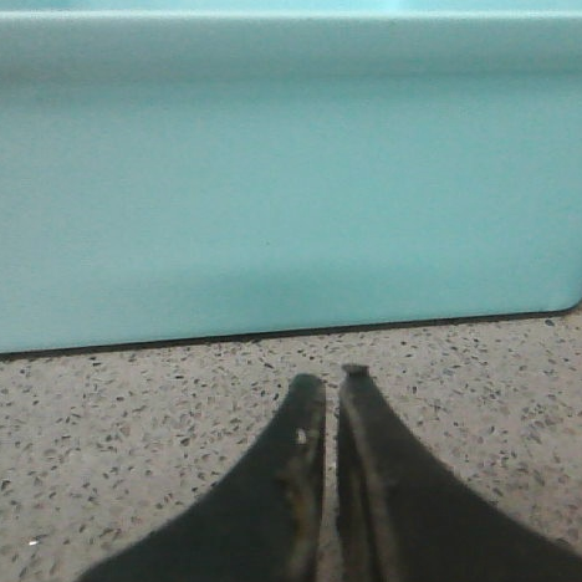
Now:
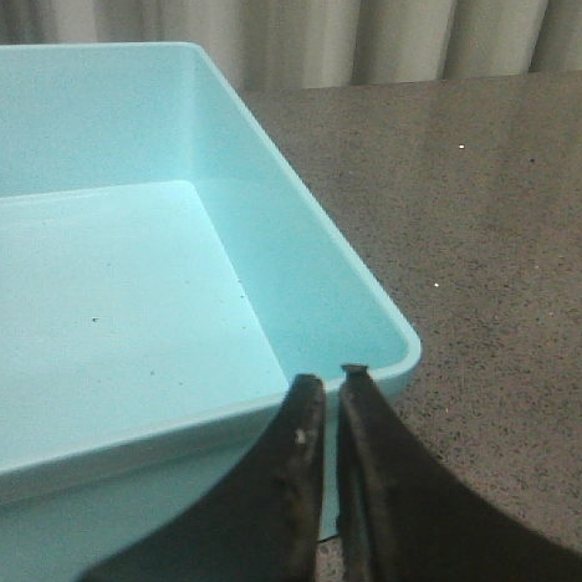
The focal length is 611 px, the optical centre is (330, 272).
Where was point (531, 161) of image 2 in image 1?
out of view
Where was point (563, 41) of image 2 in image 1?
out of view
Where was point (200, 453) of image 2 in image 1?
[465, 71]
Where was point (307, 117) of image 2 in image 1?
hidden
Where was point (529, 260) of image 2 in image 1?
out of view
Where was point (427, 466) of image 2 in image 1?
on the gripper
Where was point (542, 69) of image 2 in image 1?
out of view
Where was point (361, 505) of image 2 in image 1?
on the gripper
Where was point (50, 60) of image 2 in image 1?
out of view
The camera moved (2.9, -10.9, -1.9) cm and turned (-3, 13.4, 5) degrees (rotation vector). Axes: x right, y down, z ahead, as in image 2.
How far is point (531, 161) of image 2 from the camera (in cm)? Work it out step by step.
In image 1: out of view, so can't triangulate
Depth ≈ 57.1 cm
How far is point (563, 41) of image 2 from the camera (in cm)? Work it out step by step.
In image 1: out of view, so can't triangulate
Depth ≈ 74.4 cm
